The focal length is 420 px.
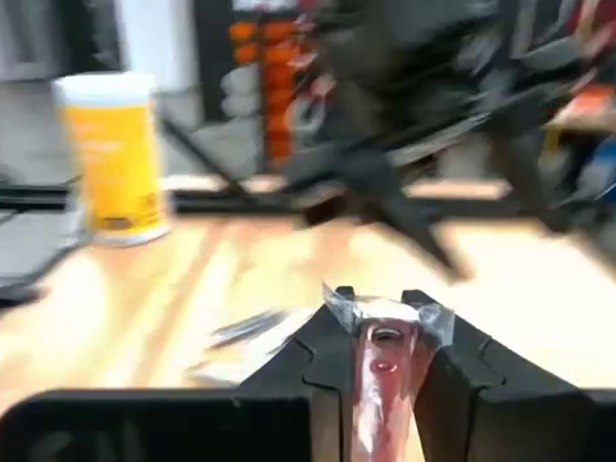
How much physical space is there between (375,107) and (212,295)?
0.32 metres

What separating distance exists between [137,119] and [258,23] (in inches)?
85.24

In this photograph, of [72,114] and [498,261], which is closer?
[72,114]

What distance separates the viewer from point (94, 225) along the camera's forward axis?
57.3 centimetres

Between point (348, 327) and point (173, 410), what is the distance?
0.164 ft

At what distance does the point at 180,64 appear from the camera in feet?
16.15

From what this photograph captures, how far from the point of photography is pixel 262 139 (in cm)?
267.9

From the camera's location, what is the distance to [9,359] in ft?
1.26

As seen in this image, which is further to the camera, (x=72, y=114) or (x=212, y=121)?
(x=212, y=121)

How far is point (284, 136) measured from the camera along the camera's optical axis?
2.67 metres

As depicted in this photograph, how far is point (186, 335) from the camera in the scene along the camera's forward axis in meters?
0.41

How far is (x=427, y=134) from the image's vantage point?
22.3 centimetres

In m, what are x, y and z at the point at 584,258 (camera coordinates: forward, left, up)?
(0.555, -0.390, -0.039)

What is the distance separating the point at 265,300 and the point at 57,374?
0.20 metres

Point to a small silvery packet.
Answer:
[374, 316]

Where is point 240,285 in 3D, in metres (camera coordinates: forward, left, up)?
(0.496, 0.079, -0.064)

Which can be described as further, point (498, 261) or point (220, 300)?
point (498, 261)

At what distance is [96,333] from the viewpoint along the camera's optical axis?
1.370ft
